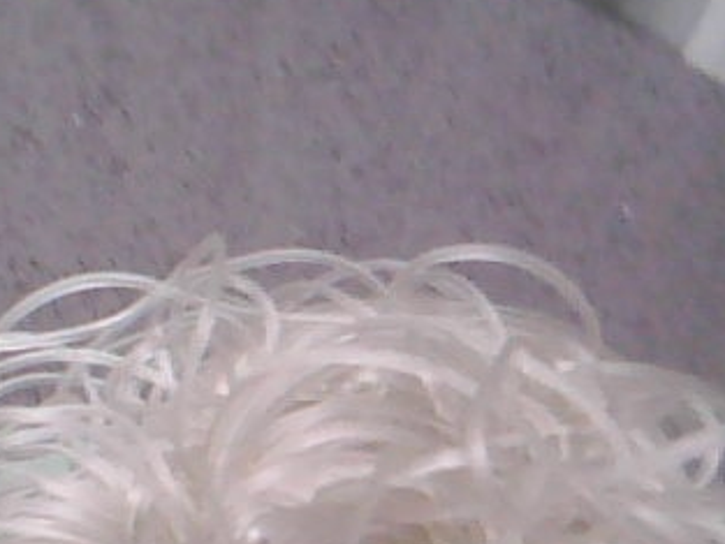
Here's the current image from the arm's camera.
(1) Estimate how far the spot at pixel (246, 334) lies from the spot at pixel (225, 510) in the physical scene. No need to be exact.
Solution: 35 mm
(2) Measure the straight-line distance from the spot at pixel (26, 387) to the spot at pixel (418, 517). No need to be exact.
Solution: 279 mm
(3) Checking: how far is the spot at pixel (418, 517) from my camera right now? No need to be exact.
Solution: 150 mm
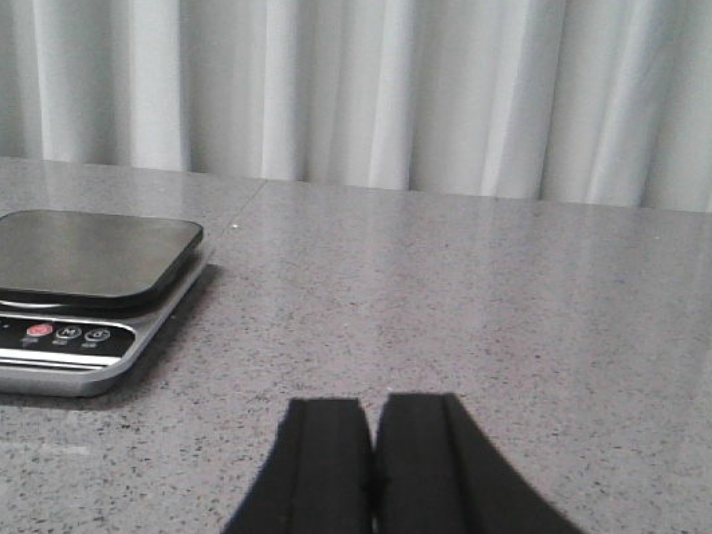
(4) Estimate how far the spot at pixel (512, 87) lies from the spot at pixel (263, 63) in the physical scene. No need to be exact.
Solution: 285 mm
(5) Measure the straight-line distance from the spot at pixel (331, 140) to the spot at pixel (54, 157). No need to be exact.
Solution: 333 mm
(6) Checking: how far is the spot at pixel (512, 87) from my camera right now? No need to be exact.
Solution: 748 mm
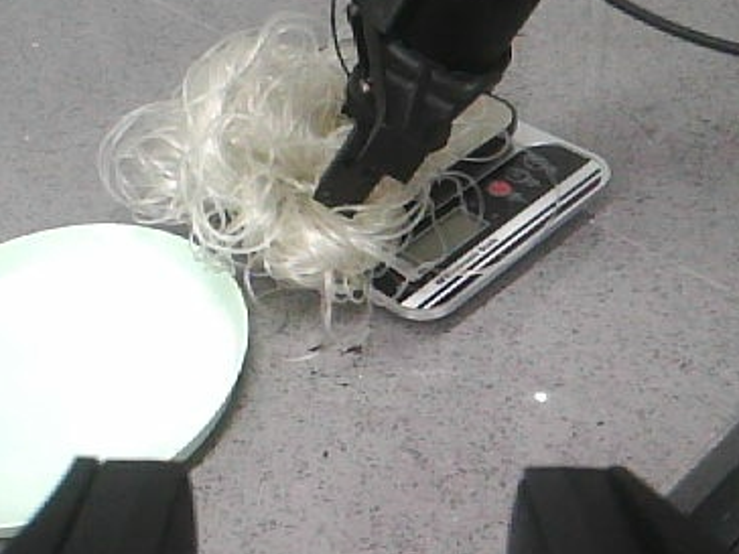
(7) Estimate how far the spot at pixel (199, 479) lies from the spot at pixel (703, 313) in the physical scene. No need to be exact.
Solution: 236 mm
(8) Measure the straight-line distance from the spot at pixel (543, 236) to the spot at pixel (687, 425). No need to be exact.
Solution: 116 mm
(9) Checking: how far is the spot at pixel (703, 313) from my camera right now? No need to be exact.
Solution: 456 mm
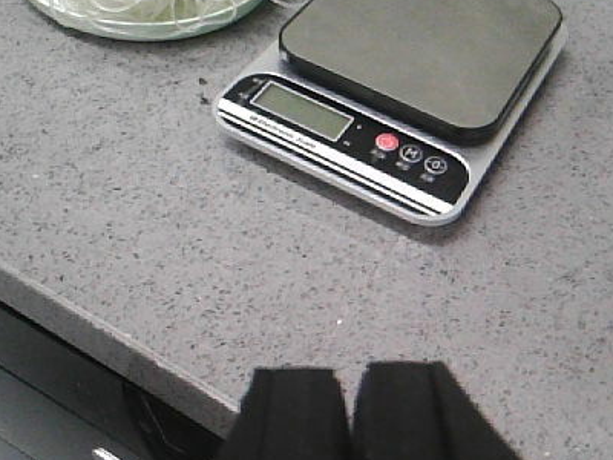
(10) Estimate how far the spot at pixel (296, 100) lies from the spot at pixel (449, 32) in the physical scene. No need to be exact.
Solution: 103 mm
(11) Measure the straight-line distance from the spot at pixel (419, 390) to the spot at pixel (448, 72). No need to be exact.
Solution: 339 mm
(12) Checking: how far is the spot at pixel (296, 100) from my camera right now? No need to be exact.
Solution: 414 mm
